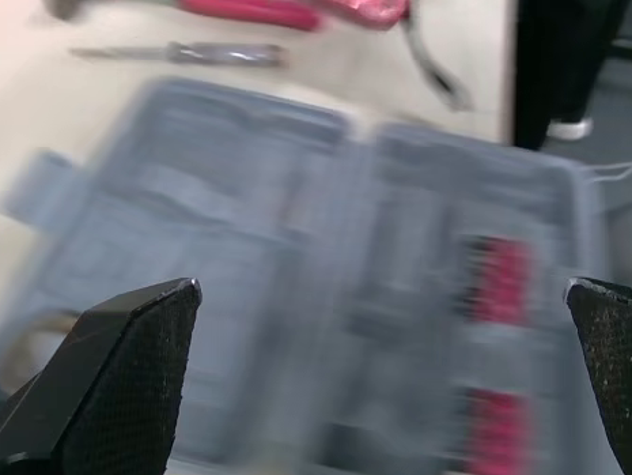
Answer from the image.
Pixel [451, 256] sits 25.6 centimeters from the camera.
Pixel [242, 3] sits 37.2 centimeters from the camera.
Pixel [332, 191] sits 26.8 centimeters from the camera.
Pixel [439, 150] sits 28.8 centimeters from the camera.
Pixel [33, 200] sits 24.5 centimeters from the camera.
Pixel [86, 207] sits 25.6 centimeters from the camera.
Pixel [370, 63] lies at roughly 35.9 centimeters from the camera.
